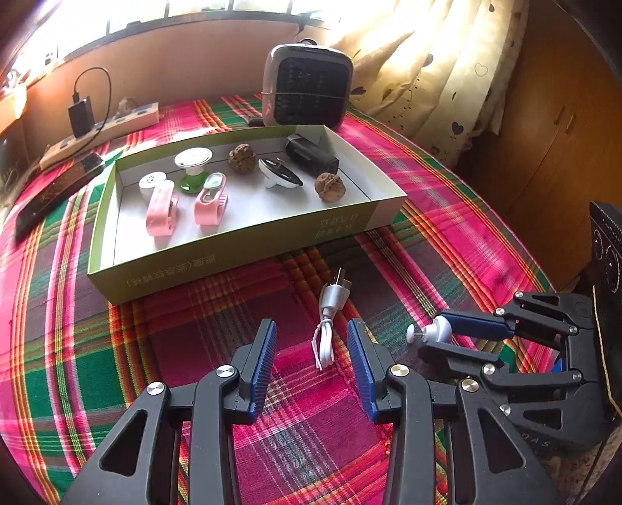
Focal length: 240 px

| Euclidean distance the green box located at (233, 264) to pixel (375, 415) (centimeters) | 12.1 |
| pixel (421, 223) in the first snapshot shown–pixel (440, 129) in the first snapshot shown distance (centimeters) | 71.8 |
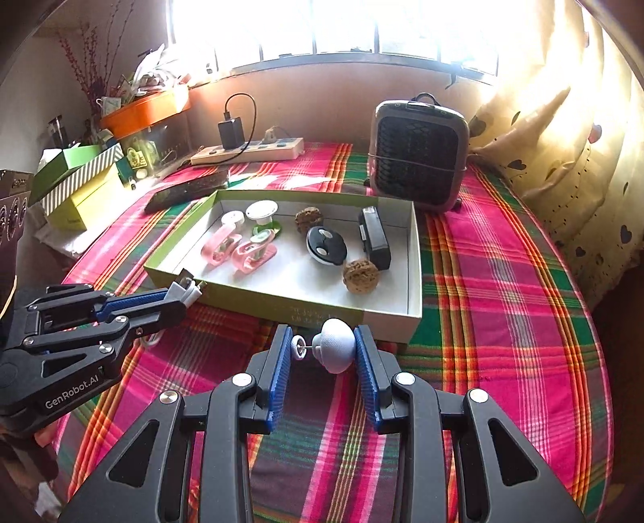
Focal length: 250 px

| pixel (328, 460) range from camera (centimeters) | 11.7 |
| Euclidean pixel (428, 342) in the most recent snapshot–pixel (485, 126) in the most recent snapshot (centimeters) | 45.9 |
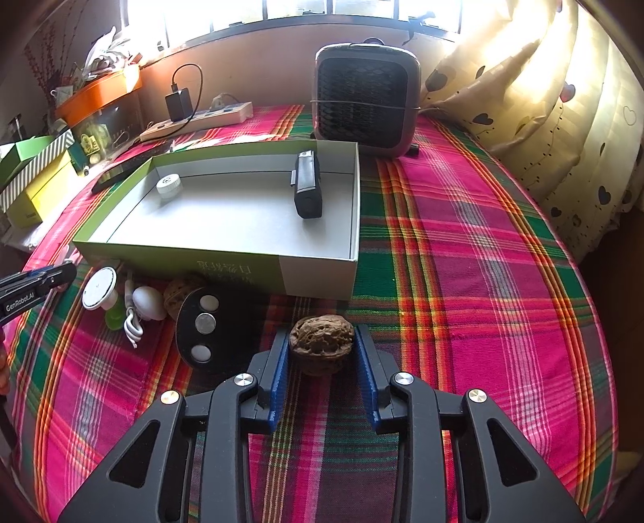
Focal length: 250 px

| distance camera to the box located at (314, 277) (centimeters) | 12.8 |
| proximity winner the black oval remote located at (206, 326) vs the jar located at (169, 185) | black oval remote |
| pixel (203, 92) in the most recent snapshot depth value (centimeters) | 44.4 |
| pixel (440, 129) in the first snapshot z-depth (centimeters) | 67.0 |
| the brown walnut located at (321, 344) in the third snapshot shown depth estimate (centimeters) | 10.3 |
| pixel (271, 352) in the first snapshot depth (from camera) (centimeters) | 10.2 |
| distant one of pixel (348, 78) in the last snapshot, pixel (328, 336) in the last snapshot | pixel (348, 78) in the last snapshot |
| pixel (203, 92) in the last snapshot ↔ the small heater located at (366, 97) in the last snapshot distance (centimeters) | 49.1 |
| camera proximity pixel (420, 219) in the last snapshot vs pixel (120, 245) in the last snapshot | pixel (120, 245) in the last snapshot |
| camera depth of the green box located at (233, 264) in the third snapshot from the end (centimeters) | 15.0 |
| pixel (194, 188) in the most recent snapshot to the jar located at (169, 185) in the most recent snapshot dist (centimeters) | 2.9 |
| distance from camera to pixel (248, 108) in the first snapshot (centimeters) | 36.2 |
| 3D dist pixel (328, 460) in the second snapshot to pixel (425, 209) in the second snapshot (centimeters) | 27.7 |
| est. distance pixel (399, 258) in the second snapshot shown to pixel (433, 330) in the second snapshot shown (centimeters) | 8.0 |
